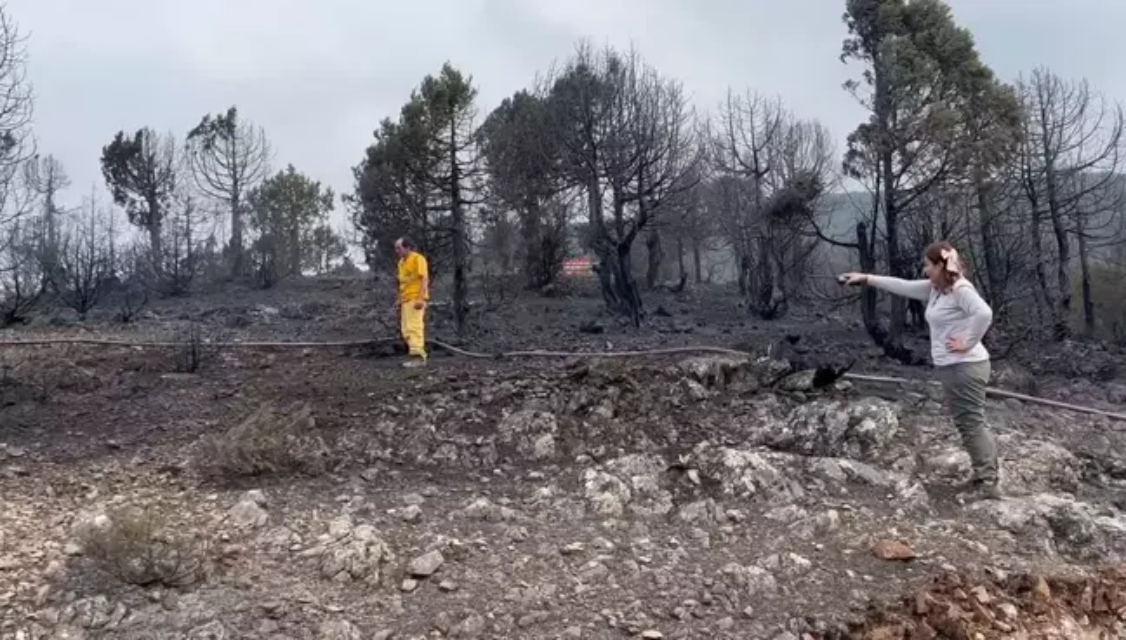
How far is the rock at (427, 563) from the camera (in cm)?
479.3
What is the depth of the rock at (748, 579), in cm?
475.8
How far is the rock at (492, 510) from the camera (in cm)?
546.1
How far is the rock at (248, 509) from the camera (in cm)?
530.5
